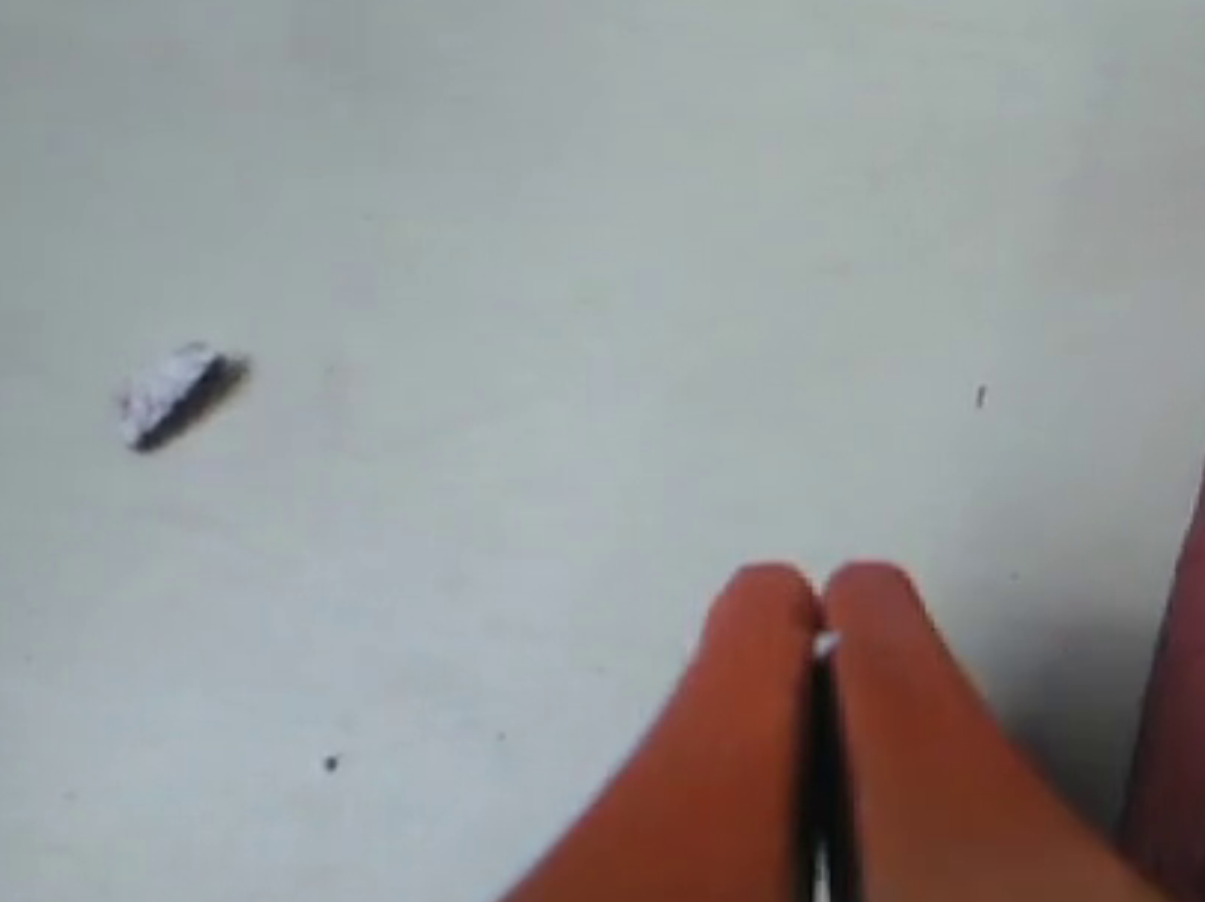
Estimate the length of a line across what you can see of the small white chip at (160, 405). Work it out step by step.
Physical size ≈ 1.5 cm
Opposite edges: (122, 435), (228, 353)
Apparent size = √((228 - 122)² + (435 - 353)²) = 134 px
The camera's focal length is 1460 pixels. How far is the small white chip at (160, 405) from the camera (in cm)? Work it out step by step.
Depth = focal length · physical size / apparent size = 1460 · 1.5 / 134 = 16.3 cm
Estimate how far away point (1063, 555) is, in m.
0.165
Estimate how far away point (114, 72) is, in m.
0.196
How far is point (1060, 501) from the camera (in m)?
0.167
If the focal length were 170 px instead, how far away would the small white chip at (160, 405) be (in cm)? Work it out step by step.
Depth = focal length · physical size / apparent size = 170 · 1.5 / 134 = 1.9 cm
